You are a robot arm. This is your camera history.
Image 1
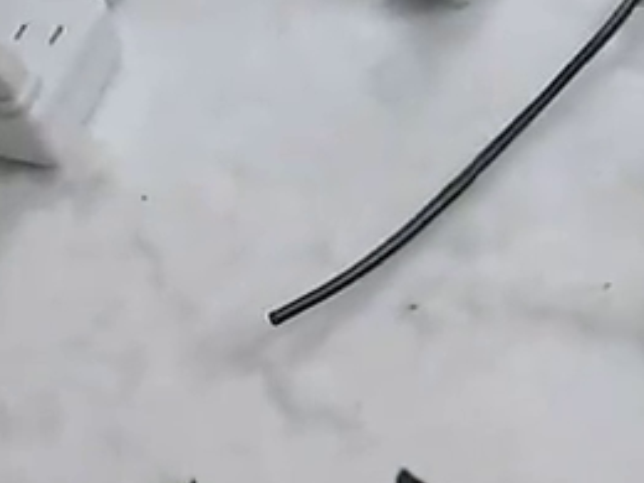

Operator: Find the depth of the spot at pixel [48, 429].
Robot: 23.0 centimetres.
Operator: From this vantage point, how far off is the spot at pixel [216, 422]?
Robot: 22.5 centimetres.
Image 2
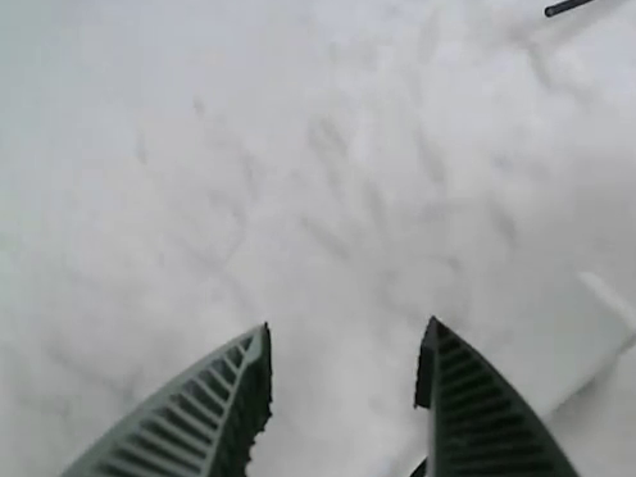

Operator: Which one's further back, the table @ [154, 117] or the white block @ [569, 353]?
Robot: The table.
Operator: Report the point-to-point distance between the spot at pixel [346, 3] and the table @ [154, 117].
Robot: 7.1 centimetres.
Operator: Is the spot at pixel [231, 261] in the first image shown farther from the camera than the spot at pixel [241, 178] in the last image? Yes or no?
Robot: Yes.
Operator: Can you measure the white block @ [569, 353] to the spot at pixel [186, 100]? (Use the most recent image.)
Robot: 13.3 centimetres.
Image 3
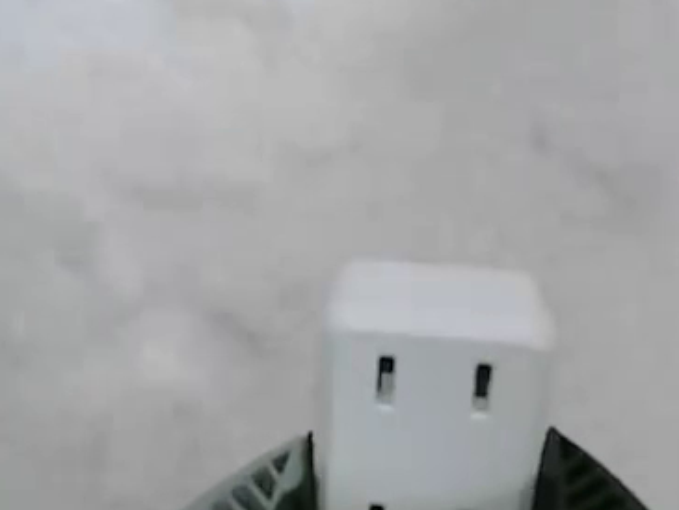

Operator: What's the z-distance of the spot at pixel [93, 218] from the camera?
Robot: 12.9 centimetres.
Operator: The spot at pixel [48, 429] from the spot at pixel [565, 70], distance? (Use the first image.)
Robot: 13.4 centimetres.
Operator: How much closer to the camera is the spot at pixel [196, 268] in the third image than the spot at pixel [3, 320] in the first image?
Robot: 11.2 centimetres.
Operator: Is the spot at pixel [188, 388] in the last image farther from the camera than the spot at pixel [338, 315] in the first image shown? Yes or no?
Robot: No.
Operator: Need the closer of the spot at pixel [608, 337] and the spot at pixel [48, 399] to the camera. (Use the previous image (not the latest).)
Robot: The spot at pixel [608, 337].
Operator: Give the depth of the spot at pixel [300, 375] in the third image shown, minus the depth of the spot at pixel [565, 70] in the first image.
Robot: -11.3 centimetres.
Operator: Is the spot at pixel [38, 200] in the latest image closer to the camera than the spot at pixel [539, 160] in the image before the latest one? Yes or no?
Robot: Yes.
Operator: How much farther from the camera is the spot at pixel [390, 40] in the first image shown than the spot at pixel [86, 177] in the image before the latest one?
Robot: 7.0 centimetres.
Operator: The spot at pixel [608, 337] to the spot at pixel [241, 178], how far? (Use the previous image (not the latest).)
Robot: 10.9 centimetres.
